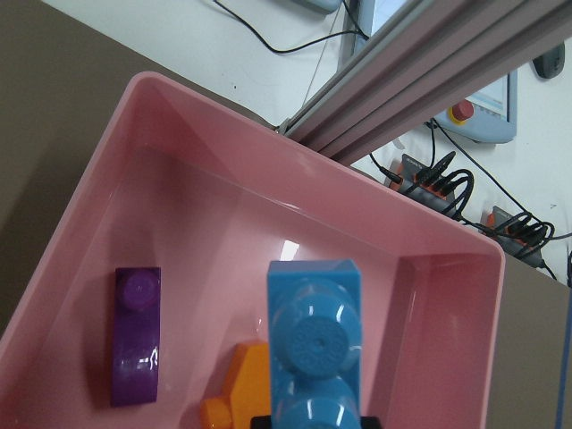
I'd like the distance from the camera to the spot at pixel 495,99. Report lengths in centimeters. 66.1
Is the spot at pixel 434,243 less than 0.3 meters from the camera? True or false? False
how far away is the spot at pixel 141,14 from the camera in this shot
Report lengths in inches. 19.5
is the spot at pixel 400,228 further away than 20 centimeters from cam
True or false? True
